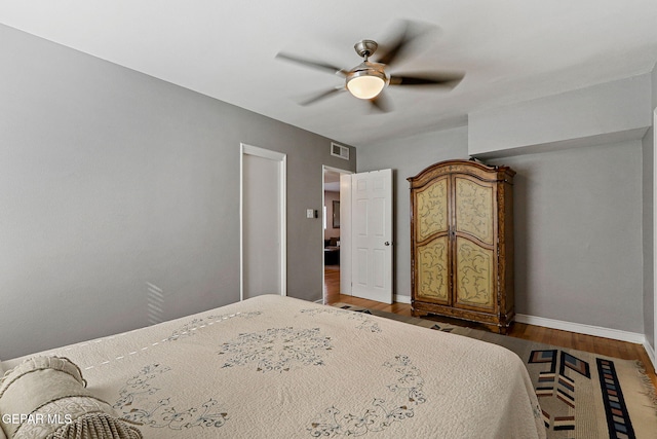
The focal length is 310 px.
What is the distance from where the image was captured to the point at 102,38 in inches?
85.5

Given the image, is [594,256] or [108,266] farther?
[594,256]

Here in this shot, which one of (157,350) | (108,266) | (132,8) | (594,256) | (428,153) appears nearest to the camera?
(157,350)

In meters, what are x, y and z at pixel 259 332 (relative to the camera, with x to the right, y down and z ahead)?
(-0.36, 0.59, 1.62)

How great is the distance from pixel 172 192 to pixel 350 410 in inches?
101

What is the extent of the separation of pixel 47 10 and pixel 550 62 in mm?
3542

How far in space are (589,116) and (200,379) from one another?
374 cm

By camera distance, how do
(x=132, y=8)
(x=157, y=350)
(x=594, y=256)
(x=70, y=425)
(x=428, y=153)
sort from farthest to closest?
(x=428, y=153)
(x=594, y=256)
(x=132, y=8)
(x=157, y=350)
(x=70, y=425)

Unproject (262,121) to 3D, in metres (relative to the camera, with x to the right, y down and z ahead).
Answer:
(-0.79, -1.16, 3.68)

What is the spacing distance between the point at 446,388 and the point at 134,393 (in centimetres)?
105

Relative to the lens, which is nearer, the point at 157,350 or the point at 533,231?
the point at 157,350

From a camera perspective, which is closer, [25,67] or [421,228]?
[25,67]

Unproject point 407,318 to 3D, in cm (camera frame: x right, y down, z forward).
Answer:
(98, 123, 388)

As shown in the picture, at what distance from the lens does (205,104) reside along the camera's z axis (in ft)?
10.3

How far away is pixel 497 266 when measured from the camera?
3.34 metres

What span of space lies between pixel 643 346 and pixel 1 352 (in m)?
5.21

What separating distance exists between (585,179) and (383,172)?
2.35 metres

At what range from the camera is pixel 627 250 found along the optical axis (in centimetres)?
312

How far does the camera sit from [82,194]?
2.31 meters

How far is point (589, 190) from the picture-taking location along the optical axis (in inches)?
130

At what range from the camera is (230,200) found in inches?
132

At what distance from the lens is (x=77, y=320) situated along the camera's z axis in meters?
2.29

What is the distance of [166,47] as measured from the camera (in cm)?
229
